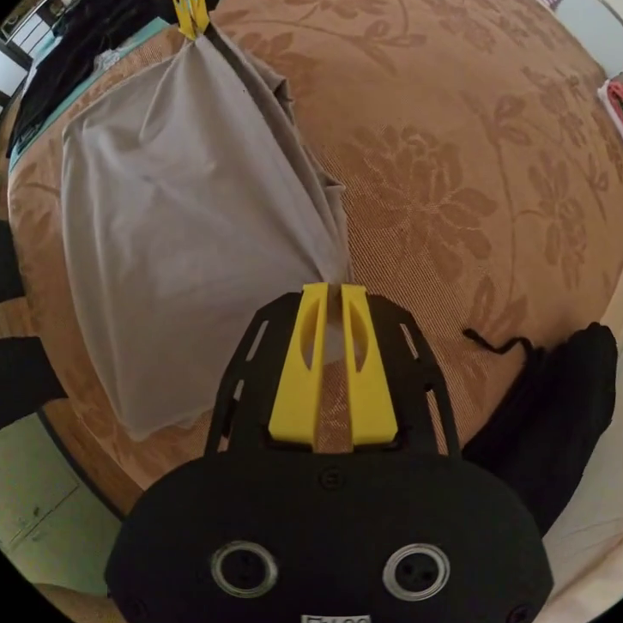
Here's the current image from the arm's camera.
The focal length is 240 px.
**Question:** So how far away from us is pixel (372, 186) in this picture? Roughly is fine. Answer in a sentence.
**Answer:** Seen from the camera, pixel (372, 186) lies at a depth of 10 inches.

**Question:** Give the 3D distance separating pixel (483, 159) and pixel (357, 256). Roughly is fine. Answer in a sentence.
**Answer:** In the real scene, pixel (483, 159) and pixel (357, 256) are separated by 10 inches, point to point.

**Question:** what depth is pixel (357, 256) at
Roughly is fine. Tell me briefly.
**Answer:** The image puts pixel (357, 256) at a depth of 10 inches.

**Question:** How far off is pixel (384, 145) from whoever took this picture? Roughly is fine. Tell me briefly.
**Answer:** The camera sees pixel (384, 145) at a depth of 10 inches.

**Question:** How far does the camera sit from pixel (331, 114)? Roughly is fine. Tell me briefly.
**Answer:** In camera coordinates, pixel (331, 114) has a depth of 10 inches.

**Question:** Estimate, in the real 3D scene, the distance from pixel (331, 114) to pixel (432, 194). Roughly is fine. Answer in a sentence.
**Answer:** In the real scene, pixel (331, 114) and pixel (432, 194) are separated by 7 inches, point to point.

